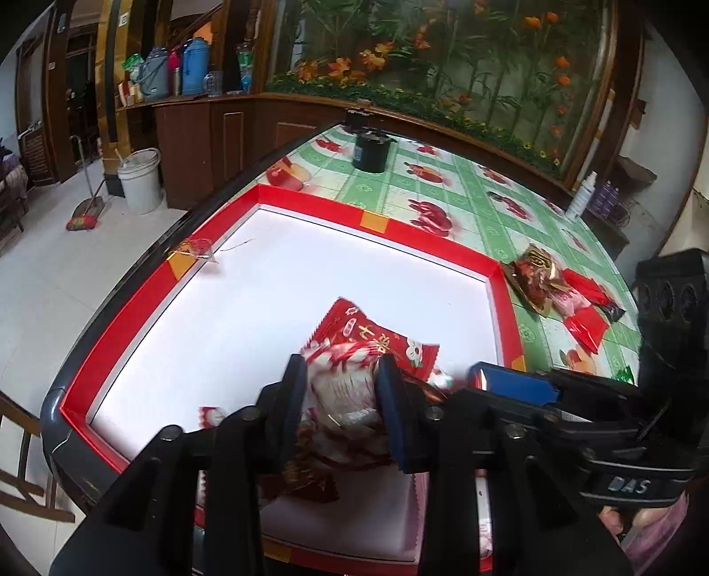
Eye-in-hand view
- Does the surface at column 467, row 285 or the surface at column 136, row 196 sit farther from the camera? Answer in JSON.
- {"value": "surface at column 136, row 196"}
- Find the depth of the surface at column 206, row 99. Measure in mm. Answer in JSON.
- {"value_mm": 1018}
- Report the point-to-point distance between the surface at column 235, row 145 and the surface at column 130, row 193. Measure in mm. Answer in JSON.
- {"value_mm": 814}
